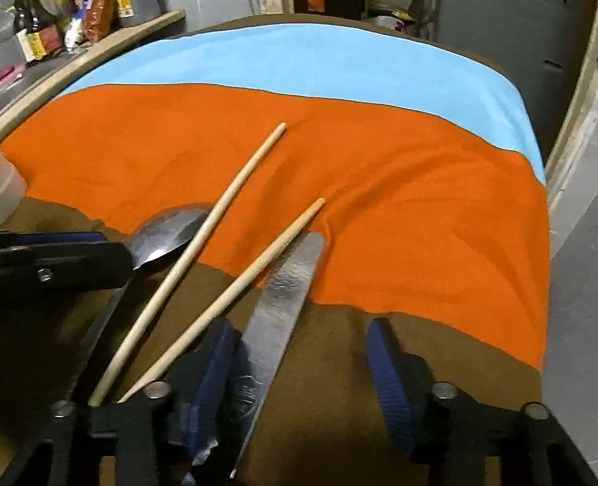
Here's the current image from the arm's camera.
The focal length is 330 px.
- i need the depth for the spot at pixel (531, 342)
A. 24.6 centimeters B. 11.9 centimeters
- B
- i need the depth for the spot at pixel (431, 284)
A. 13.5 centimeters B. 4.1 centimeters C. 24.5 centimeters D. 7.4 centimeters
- A
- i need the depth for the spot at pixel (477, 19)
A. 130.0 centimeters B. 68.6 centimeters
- B
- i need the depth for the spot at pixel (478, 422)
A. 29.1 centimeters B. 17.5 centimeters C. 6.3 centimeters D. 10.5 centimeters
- C
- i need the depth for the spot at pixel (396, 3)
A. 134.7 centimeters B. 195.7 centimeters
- A
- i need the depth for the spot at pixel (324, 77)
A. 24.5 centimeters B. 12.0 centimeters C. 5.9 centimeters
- A
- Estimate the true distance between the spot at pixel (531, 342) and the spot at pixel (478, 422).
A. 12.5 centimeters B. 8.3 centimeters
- B
